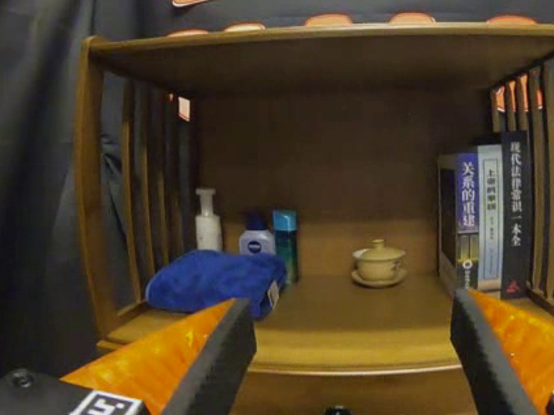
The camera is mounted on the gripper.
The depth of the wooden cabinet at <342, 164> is 76.3 cm.
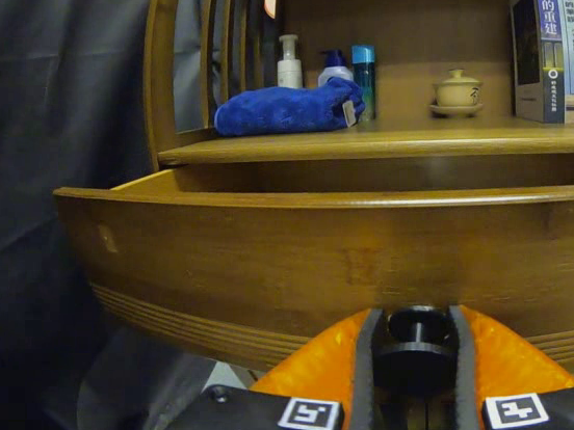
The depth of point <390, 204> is 13.2 cm.
